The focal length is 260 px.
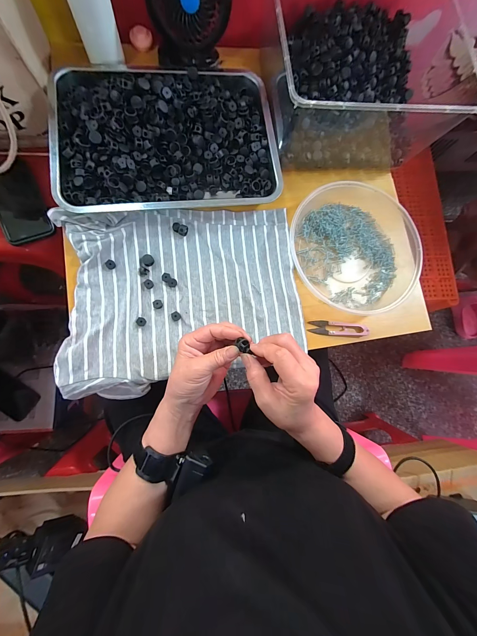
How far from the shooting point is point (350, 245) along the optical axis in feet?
1.50

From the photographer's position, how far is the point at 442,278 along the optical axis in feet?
2.49

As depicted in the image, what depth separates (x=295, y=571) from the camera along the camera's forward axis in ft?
0.67

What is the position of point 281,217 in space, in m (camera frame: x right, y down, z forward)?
(0.074, -0.173, 0.446)

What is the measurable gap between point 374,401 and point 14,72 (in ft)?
4.05

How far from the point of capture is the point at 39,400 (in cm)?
66.9

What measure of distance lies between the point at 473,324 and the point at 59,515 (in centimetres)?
145.9

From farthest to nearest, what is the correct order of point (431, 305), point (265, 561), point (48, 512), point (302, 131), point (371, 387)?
1. point (371, 387)
2. point (431, 305)
3. point (48, 512)
4. point (302, 131)
5. point (265, 561)

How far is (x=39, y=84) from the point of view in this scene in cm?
40.3

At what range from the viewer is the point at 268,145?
1.432 ft

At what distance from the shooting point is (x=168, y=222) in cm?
42.7

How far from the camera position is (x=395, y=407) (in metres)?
0.99

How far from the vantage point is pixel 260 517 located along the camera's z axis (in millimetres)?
260

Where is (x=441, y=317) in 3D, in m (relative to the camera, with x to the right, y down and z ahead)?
(0.853, -0.004, 1.094)

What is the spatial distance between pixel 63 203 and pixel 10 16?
23.9 centimetres

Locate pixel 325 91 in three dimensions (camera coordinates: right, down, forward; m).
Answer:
(0.146, -0.380, 0.436)

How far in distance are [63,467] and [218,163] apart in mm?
727

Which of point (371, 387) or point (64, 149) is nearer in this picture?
point (64, 149)

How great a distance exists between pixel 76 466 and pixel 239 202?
68.4 cm

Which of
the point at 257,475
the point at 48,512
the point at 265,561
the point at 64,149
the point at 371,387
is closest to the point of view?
the point at 265,561

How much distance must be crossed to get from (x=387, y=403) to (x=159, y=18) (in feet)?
3.95

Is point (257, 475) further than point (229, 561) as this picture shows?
Yes

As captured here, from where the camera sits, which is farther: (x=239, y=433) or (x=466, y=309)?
(x=466, y=309)
